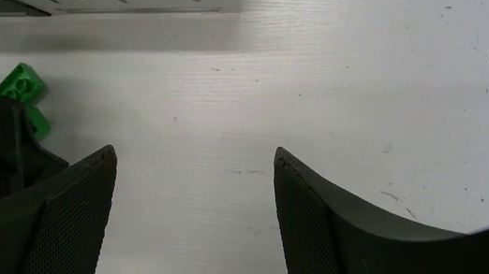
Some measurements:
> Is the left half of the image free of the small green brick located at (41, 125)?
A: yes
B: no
B
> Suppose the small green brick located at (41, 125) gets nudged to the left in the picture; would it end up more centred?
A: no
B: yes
A
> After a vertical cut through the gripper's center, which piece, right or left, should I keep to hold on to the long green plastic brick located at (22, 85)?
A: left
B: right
A
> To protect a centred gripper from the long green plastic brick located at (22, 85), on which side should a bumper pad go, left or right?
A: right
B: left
B
